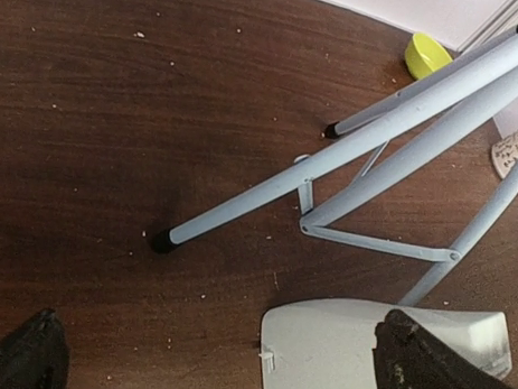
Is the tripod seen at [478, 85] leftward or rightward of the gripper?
right
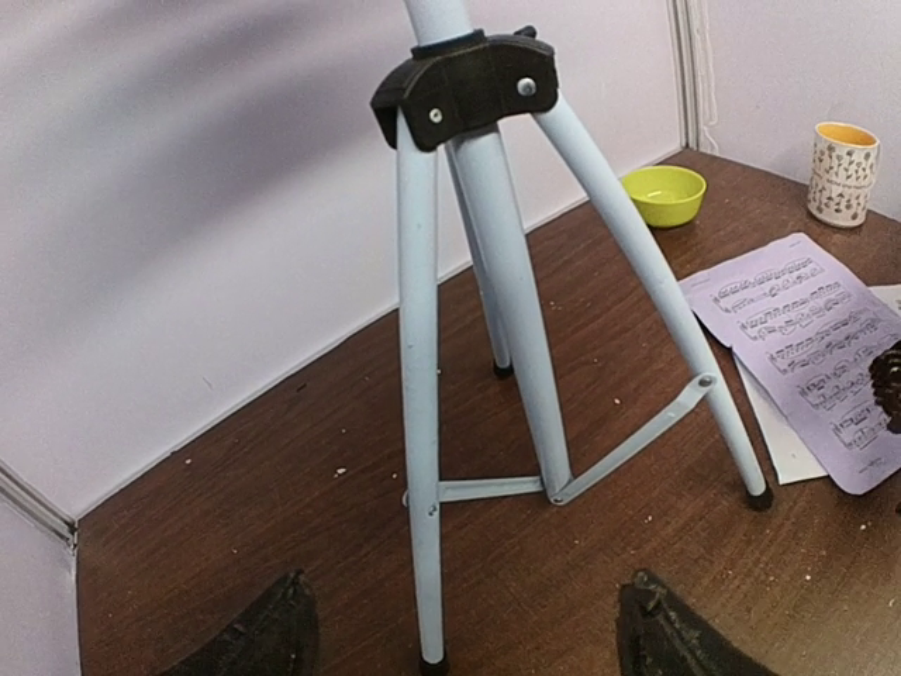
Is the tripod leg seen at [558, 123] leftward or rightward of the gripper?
right
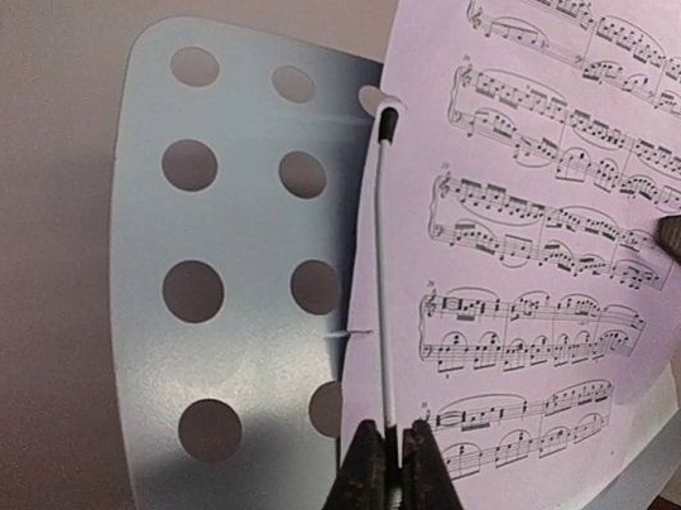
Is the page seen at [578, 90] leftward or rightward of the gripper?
right
